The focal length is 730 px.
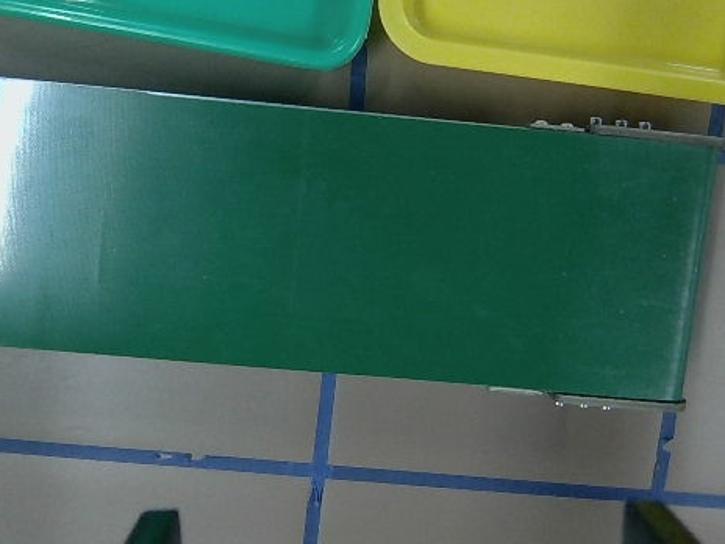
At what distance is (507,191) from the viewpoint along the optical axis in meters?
0.411

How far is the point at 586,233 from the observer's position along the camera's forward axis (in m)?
0.418

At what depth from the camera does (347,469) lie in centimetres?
50.6

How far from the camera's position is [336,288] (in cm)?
41.6

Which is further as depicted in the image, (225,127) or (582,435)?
(582,435)

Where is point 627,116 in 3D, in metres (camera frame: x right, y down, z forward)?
(0.173, -0.102, 0.477)

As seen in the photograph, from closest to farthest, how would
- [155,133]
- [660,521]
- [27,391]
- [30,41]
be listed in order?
[660,521]
[155,133]
[30,41]
[27,391]

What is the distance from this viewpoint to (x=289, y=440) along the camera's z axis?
1.646 feet

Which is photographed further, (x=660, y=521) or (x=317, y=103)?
(x=317, y=103)

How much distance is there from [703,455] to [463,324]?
229 mm

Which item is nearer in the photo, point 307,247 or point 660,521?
point 660,521

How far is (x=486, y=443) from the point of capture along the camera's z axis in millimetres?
509

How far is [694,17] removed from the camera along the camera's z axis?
467 mm

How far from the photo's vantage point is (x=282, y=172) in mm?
404

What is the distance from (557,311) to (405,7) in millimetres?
202

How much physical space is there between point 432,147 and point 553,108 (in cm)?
11.6

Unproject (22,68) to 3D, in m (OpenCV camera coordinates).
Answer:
(-0.215, -0.129, 0.452)

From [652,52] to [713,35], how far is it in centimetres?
4.1

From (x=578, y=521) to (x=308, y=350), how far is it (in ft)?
0.814

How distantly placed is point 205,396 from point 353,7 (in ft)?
0.887

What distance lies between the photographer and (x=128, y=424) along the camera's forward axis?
495 millimetres

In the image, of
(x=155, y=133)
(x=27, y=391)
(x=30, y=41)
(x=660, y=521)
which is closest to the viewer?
(x=660, y=521)

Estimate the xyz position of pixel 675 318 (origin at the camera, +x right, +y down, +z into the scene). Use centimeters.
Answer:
(18.2, 2.7, 42.8)
